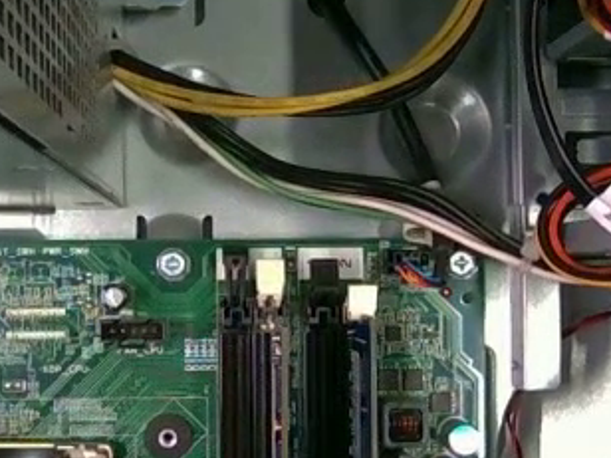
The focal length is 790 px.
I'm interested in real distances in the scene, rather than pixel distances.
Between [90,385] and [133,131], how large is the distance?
0.067 m

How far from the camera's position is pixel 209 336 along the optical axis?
196 millimetres

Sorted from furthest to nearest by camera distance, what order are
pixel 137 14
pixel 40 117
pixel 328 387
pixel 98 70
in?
pixel 137 14
pixel 328 387
pixel 98 70
pixel 40 117

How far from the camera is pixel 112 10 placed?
181mm

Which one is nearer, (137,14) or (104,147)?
(104,147)

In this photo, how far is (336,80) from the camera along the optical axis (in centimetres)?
21.2

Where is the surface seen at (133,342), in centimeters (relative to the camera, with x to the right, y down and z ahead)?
(-4.3, 2.8, 19.1)

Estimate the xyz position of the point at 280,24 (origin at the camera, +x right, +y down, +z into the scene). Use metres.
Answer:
(-0.007, -0.054, 0.212)

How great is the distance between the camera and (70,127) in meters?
0.133

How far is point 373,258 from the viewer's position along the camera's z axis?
7.86 inches

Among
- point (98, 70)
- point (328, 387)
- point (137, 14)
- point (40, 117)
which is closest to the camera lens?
point (40, 117)

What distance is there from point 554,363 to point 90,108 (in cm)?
13.5

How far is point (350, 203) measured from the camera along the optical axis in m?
0.198

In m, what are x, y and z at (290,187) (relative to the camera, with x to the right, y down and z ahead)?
(-0.004, -0.010, 0.196)

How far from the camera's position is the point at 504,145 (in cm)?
21.4

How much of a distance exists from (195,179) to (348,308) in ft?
0.180

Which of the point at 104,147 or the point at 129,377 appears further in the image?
the point at 129,377

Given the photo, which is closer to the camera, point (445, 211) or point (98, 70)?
point (98, 70)

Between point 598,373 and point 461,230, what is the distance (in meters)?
0.064

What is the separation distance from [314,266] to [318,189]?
2.3 cm

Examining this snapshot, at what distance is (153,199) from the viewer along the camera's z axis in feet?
0.669

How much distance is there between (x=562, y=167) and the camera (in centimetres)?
14.9

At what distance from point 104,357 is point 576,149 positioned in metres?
0.133
